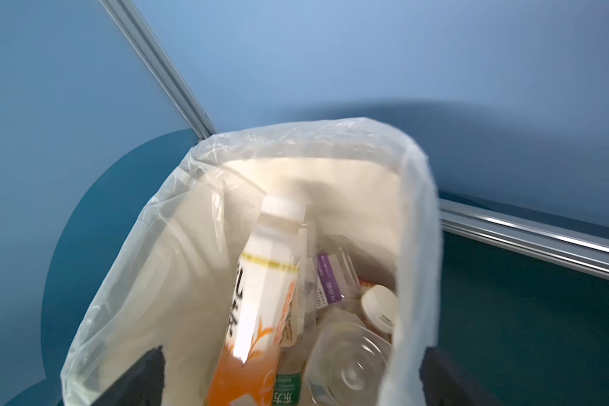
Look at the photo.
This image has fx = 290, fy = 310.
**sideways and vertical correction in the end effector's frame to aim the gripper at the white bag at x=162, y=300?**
Left by 4.8 inches, then down by 4.3 inches.

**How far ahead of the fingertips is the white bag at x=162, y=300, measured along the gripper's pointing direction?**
5.8 inches.

